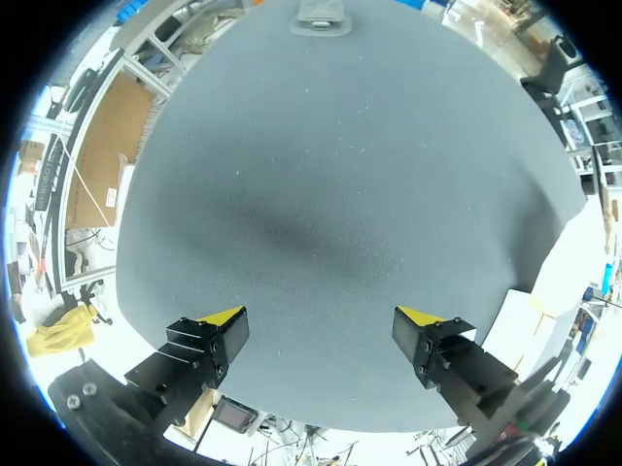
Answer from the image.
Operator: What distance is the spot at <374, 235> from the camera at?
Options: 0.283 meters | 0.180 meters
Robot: 0.180 meters
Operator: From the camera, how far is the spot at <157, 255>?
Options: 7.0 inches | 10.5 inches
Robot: 7.0 inches
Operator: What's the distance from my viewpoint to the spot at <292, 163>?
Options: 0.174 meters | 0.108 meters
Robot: 0.174 meters
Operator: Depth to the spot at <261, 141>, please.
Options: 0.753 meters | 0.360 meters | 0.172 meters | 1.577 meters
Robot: 0.172 meters
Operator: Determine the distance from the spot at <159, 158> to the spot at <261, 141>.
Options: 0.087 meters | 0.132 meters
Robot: 0.132 meters
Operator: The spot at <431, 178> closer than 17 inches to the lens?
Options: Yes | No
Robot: Yes
